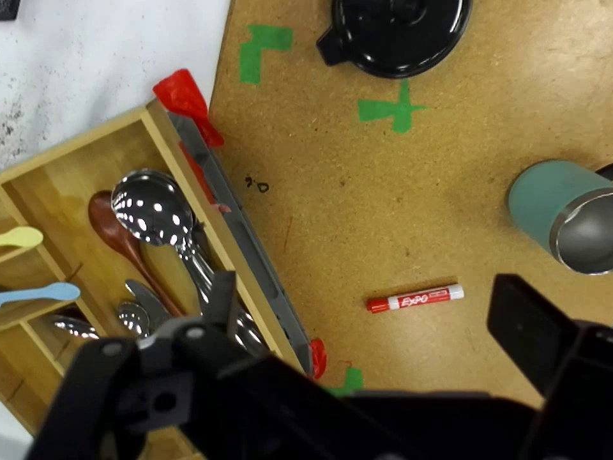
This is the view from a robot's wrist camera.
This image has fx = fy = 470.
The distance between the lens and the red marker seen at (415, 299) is 60.3 centimetres.
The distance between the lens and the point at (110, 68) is 47.9 centimetres.
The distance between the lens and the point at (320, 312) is 62.5 centimetres.
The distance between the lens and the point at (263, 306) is 45.4 centimetres.
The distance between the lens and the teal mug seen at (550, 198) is 48.8 centimetres.
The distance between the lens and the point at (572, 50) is 49.9 centimetres.
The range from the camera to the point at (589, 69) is 50.8 centimetres.
